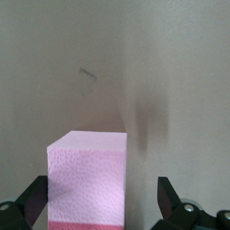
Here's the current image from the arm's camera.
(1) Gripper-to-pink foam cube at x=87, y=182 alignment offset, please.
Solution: left by 0.9 cm, then up by 1.8 cm
